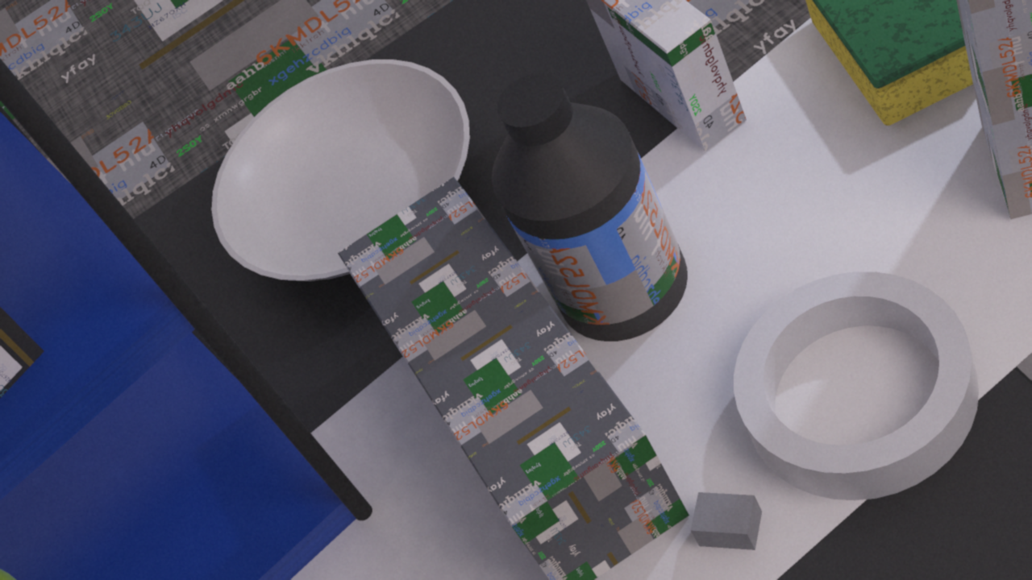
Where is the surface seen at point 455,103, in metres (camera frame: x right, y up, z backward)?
(-0.032, 0.099, -0.928)

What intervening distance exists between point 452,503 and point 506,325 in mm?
98

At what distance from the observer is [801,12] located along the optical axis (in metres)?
1.994

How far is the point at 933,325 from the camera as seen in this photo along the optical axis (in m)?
0.758

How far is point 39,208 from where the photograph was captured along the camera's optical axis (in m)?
0.755

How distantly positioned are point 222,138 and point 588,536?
1.538 m

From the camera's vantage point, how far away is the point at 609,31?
89.1 centimetres

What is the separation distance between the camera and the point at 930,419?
73.2 cm

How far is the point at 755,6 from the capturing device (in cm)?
202.4

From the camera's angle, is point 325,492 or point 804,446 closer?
point 804,446

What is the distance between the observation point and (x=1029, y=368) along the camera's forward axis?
1.638 m

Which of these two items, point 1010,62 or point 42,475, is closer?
point 1010,62

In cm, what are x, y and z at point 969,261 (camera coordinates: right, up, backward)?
(20.6, 1.3, -79.9)

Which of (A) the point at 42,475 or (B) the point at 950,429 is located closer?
(B) the point at 950,429

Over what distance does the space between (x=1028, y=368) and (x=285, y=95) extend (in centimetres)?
91.6

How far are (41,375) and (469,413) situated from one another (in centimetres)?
17.8

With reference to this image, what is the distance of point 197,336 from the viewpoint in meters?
0.934
